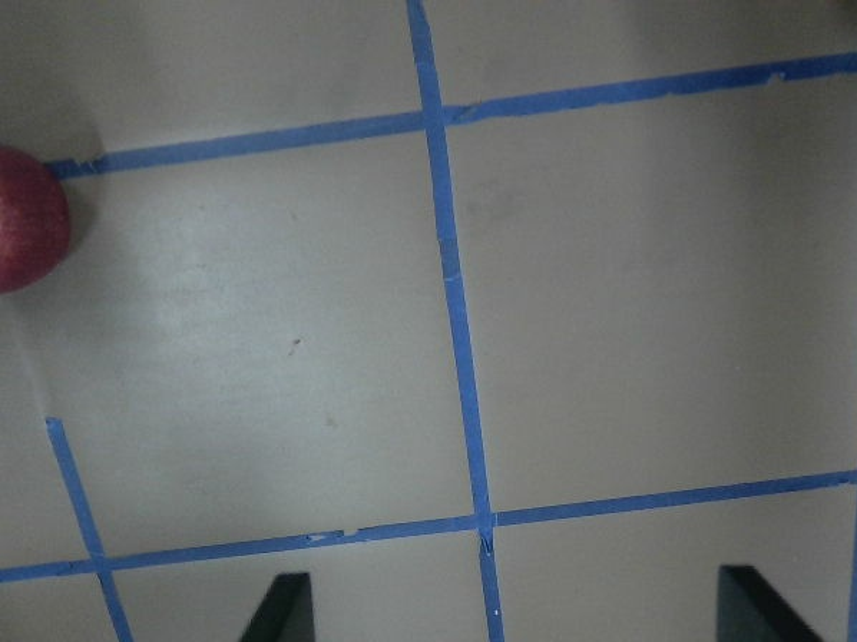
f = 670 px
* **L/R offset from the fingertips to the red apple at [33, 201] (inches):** 8.6 left
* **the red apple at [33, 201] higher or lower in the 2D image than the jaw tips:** higher
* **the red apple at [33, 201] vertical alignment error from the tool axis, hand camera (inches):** 4.3 up
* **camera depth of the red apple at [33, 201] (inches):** 12.6
